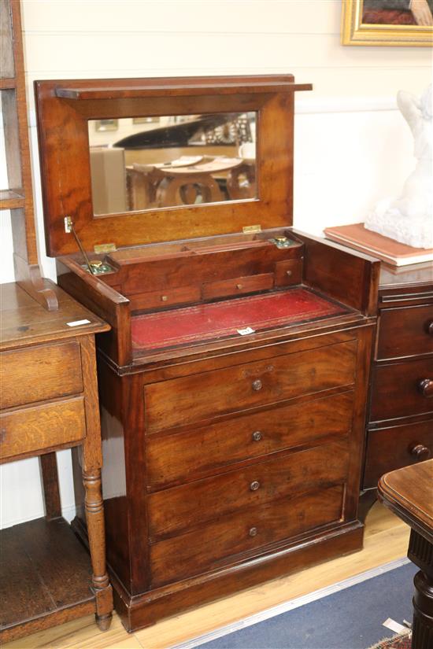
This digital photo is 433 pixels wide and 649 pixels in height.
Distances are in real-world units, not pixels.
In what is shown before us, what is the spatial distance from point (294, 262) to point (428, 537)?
130 centimetres

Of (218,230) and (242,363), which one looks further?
(218,230)

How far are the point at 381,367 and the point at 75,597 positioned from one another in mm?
1183

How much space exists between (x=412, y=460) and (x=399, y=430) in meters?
0.15

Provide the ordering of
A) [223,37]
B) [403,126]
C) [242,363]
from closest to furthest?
1. [242,363]
2. [223,37]
3. [403,126]

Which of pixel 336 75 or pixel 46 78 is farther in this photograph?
pixel 336 75

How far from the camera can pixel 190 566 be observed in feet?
7.45

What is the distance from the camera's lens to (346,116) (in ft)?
9.34

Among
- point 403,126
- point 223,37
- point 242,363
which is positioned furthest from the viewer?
point 403,126

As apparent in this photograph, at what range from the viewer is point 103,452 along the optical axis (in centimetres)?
224

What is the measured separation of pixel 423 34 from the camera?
289cm

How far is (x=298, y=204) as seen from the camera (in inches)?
112

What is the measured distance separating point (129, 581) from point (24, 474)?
1.96 ft

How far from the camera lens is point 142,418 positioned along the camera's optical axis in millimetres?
2029

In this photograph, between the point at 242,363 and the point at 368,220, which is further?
the point at 368,220

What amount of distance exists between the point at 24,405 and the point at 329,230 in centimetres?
145

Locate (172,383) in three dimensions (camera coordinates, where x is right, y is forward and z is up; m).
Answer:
(-0.12, 2.04, -0.16)

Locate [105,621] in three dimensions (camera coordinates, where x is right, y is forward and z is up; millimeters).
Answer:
(-326, 2248, -875)

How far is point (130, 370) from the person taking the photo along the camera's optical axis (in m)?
1.96

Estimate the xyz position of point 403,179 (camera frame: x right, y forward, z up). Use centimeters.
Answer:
(75, 307, 58)

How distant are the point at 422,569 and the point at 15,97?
4.92 feet

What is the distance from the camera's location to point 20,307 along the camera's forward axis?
209 centimetres

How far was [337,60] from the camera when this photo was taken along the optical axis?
276 centimetres
